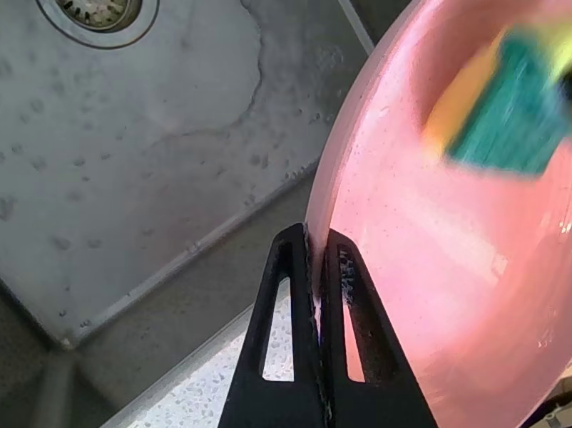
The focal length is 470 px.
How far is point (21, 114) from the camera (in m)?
0.43
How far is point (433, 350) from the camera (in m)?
0.21
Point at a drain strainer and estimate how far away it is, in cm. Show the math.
Position in the image: (105, 23)
Edge pixels: (53, 24), (151, 24)
Size in pixels = 151 − 53 = 98 px
Actual size ≈ 9.3 cm
Depth = focal length × actual size ÷ size in pixels = 470 × 9.3 ÷ 98 = 44.6 cm
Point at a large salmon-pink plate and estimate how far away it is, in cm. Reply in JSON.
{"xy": [494, 248], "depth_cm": 21.3}
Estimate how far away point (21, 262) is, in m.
0.43
